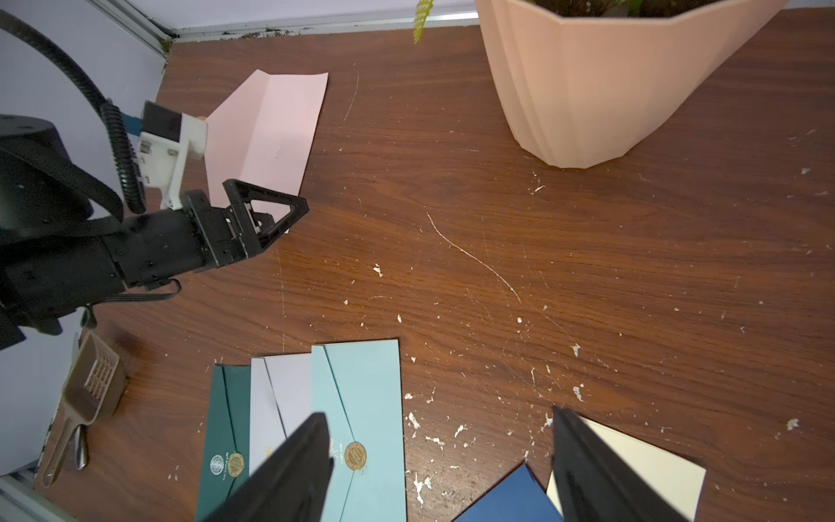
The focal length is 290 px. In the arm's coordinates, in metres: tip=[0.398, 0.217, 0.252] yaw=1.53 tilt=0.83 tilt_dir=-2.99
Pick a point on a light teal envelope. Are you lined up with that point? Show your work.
Light teal envelope: pixel (355, 370)
Going straight down, the gripper lands at: (472, 392)
Offset right in the image ≈ -0.134 m
Offset up in the image ≈ 0.019 m
Image right, in the arm's axes = (cos(yaw), sin(yaw)) = (cos(1.53), sin(1.53)) = (0.041, 0.999)
Image up, in the arm's axes = (-sin(yaw), cos(yaw)) = (-0.999, 0.041)
Move = offset right * image right + offset up * image up = -0.134 * (0.041, 0.999) + 0.019 * (-0.999, 0.041) = (-0.024, -0.133) m
Goal = tip + move = (0.398, 0.217) + (-0.024, -0.133) = (0.374, 0.084) m
Length of the move = sqrt((-0.024)^2 + (-0.133)^2) = 0.135 m
Lined up (within 0.02 m)? 0.135 >= 0.02, so no
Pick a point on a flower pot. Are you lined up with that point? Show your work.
Flower pot: pixel (592, 80)
Going straight down, the gripper lands at: (472, 392)
Offset right in the image ≈ 0.095 m
Offset up in the image ≈ 0.182 m
Image right, in the arm's axes = (cos(yaw), sin(yaw)) = (cos(1.53), sin(1.53)) = (0.041, 0.999)
Image up, in the arm's axes = (-sin(yaw), cos(yaw)) = (-0.999, 0.041)
Move = offset right * image right + offset up * image up = 0.095 * (0.041, 0.999) + 0.182 * (-0.999, 0.041) = (-0.178, 0.102) m
Goal = tip + move = (0.398, 0.217) + (-0.178, 0.102) = (0.220, 0.319) m
Length of the move = sqrt((-0.178)^2 + 0.102^2) = 0.205 m
Lined up (within 0.02 m)? 0.205 >= 0.02, so no
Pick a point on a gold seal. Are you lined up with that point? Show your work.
Gold seal: pixel (355, 452)
Going straight down, the gripper lands at: (472, 392)
Offset right in the image ≈ -0.129 m
Offset up in the image ≈ -0.059 m
Image right, in the arm's axes = (cos(yaw), sin(yaw)) = (cos(1.53), sin(1.53)) = (0.041, 0.999)
Image up, in the arm's axes = (-sin(yaw), cos(yaw)) = (-0.999, 0.041)
Move = offset right * image right + offset up * image up = -0.129 * (0.041, 0.999) + (-0.059) * (-0.999, 0.041) = (0.054, -0.131) m
Goal = tip + move = (0.398, 0.217) + (0.054, -0.131) = (0.452, 0.086) m
Length of the move = sqrt(0.054^2 + (-0.131)^2) = 0.142 m
Lined up (within 0.02 m)? 0.142 >= 0.02, so no
